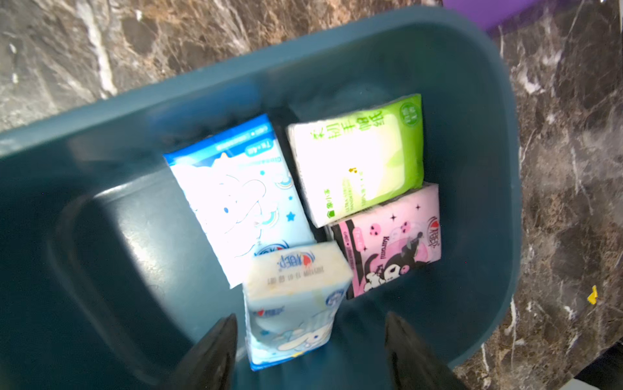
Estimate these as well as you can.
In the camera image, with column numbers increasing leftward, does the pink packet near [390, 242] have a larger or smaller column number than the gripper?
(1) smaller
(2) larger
1
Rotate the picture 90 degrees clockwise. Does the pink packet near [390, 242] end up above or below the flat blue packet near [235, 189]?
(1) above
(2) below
2
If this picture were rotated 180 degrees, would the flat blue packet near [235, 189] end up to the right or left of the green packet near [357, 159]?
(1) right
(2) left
1
